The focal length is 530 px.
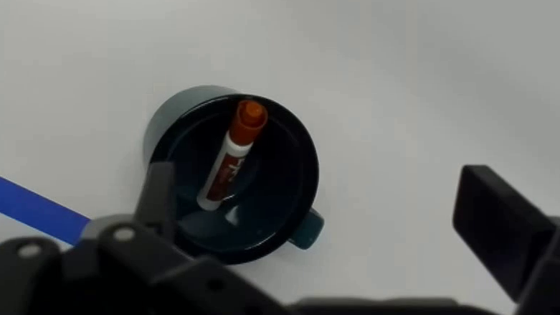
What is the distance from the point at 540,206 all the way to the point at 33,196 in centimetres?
42.5

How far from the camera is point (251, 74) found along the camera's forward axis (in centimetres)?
38.7

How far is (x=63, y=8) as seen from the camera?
0.335 metres

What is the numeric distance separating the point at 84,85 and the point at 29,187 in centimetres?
8.4

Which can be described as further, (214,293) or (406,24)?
(406,24)

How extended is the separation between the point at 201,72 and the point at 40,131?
122 millimetres

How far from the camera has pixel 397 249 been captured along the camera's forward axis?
18.27 inches

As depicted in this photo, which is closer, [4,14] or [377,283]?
[4,14]

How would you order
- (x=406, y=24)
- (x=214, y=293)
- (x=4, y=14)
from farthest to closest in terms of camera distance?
(x=406, y=24) > (x=4, y=14) > (x=214, y=293)

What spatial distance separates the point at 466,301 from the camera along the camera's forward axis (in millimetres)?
499

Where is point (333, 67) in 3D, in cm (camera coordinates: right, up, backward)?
(4.0, 6.9, -40.5)

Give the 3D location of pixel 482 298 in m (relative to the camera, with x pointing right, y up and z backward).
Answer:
(0.177, -0.124, -0.503)

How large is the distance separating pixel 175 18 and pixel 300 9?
92 millimetres

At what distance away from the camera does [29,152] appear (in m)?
0.352

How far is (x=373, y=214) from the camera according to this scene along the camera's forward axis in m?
0.449

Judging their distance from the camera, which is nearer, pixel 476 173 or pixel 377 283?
pixel 476 173

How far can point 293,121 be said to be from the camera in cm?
31.4

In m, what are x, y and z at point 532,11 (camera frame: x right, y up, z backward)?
(0.201, 0.118, -0.445)

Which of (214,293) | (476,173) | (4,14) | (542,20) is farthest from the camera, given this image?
(542,20)

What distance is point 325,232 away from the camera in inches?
17.31

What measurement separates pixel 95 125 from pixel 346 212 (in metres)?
0.211

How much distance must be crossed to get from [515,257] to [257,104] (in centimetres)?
17.3

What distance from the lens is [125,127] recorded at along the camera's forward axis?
1.209 feet
